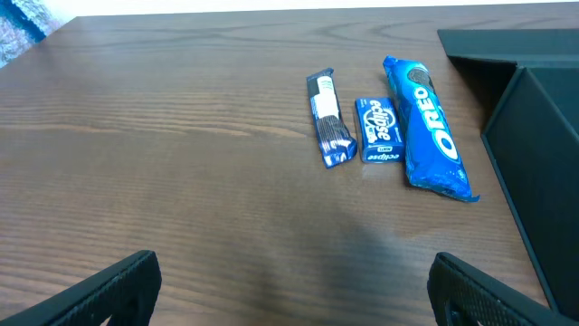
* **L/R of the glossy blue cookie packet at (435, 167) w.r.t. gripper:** right
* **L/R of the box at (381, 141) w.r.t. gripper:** right
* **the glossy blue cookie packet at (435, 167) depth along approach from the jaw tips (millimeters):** 137
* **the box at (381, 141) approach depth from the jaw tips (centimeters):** 18
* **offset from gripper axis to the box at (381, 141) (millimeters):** 83 right, then 29 down
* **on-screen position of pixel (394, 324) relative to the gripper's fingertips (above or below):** below
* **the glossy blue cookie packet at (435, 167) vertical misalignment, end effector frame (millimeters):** 33 down
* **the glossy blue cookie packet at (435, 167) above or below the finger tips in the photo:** above
